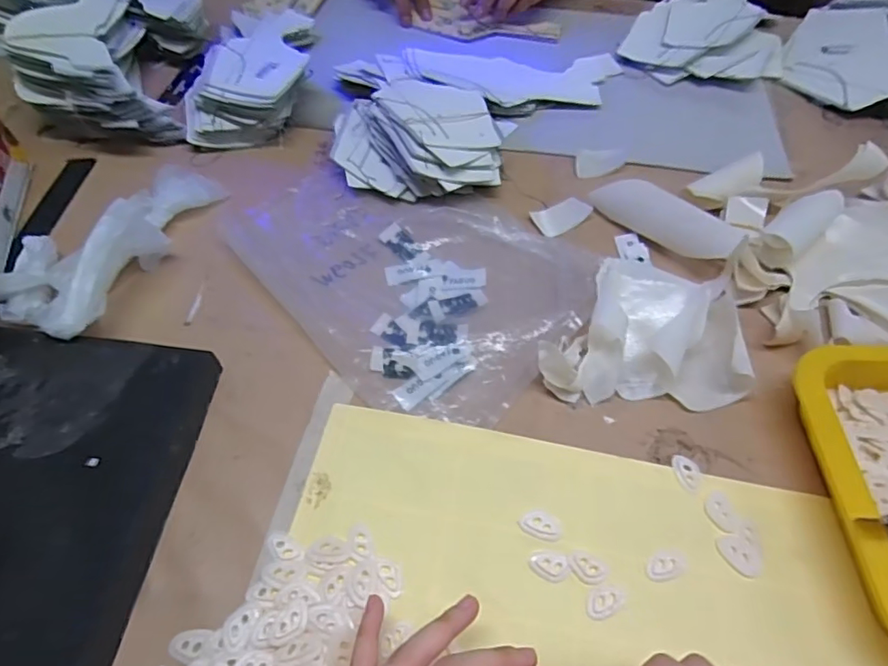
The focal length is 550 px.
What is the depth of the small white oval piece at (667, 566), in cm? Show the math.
Edge pixels: (646, 566), (685, 566)
Physical size ≈ 2.3 cm
Size in pixels = 685 − 646 = 39 px
Depth = focal length × physical size ÷ size in pixels = 550 × 2.3 ÷ 39 = 32.4 cm
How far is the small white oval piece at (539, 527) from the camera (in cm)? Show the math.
Edge pixels: (520, 519), (560, 536)
Physical size ≈ 2.7 cm
Size in pixels = √((560 − 520)² + (536 − 519)²) = 43 px
Depth = focal length × physical size ÷ size in pixels = 550 × 2.7 ÷ 43 = 34.5 cm
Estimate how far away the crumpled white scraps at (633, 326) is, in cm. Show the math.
Edge pixels: (538, 348), (748, 349)
Physical size ≈ 15.4 cm
Size in pixels = √((748 − 538)² + (349 − 348)²) = 210 px
Depth = focal length × physical size ÷ size in pixels = 550 × 15.4 ÷ 210 = 40.3 cm
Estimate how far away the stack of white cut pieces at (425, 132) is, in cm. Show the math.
Edge pixels: (333, 140), (501, 139)
Physical size ≈ 15.9 cm
Size in pixels = √((501 − 333)² + (140 − 139)²) = 168 px
Depth = focal length × physical size ÷ size in pixels = 550 × 15.9 ÷ 168 = 52.1 cm
